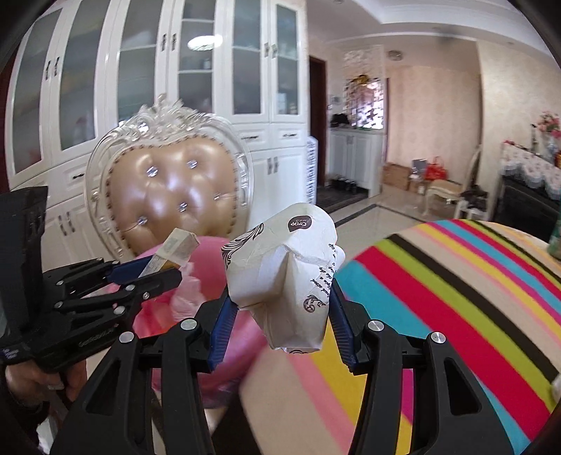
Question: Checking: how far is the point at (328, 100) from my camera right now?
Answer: 281.9 centimetres.

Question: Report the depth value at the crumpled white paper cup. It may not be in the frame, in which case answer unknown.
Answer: 9.7 centimetres.

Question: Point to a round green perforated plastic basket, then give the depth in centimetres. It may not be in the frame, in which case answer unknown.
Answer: unknown

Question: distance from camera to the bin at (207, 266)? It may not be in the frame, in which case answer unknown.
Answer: 34.7 centimetres.

